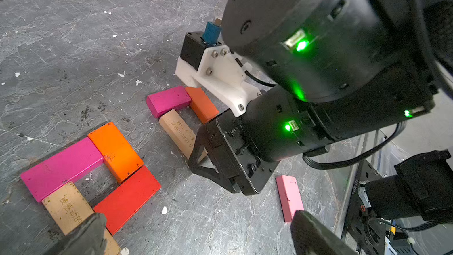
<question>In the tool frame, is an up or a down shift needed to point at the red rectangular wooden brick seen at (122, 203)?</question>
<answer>down</answer>
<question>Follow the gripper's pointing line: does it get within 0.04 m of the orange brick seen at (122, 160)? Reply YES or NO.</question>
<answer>NO.</answer>
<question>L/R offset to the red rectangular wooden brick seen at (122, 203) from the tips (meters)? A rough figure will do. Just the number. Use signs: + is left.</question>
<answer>+0.07</answer>
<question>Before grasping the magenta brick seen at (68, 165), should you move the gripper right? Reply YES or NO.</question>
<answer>NO.</answer>
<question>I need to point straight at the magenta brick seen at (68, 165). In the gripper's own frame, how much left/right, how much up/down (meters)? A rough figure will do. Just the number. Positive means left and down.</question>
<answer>(+0.12, +0.03)</answer>
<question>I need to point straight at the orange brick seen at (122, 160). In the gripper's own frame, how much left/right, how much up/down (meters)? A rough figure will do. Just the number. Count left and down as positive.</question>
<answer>(+0.08, +0.04)</answer>
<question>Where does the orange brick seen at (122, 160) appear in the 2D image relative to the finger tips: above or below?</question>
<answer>Above.</answer>
